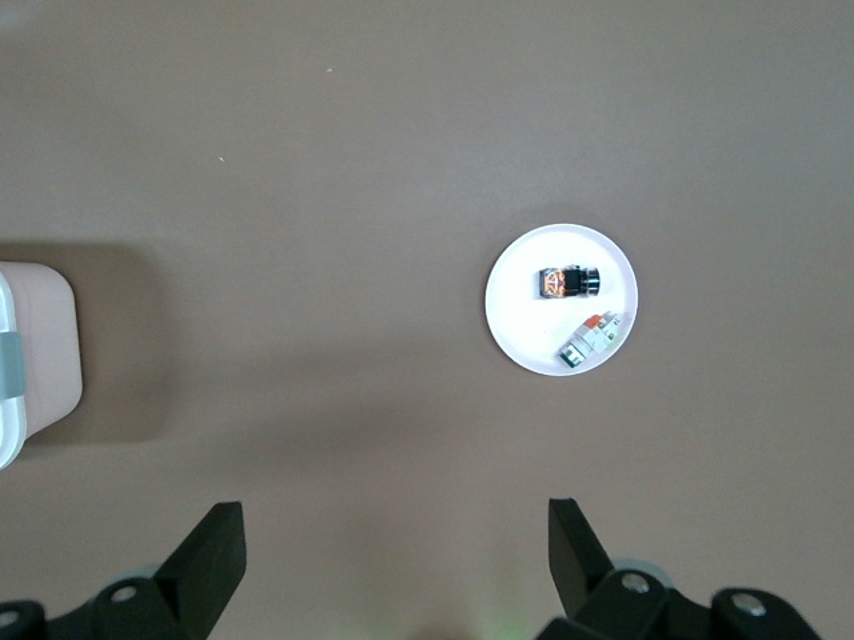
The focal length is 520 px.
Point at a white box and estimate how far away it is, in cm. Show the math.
Position in the image: (40, 343)
Edges: (41, 266), (41, 430)
Span in pixels = 430 - 266 = 164 px
Actual span ≈ 18.8 cm
Depth = focal length * actual span / span in pixels = 520 * 18.8 / 164 = 59.6 cm
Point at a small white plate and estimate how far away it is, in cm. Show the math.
Position in the image: (531, 326)
Edges: (486, 300), (637, 300)
Span in pixels = 637 - 486 = 151 px
Actual span ≈ 18.5 cm
Depth = focal length * actual span / span in pixels = 520 * 18.5 / 151 = 63.7 cm
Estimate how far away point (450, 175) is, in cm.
62.3
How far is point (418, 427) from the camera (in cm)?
66.2
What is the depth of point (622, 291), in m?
0.64
